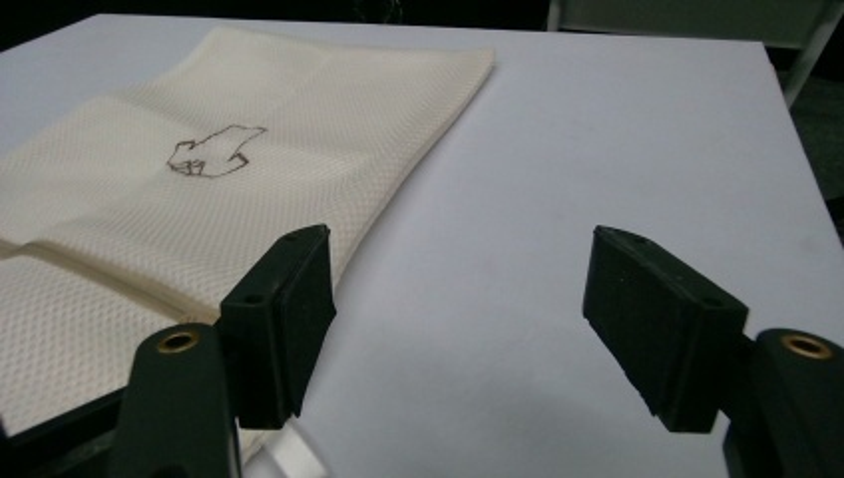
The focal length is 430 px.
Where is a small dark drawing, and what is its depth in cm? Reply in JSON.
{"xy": [213, 152], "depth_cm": 30.2}
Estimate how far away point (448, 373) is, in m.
0.177
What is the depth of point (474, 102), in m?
0.330
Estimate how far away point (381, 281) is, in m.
0.213
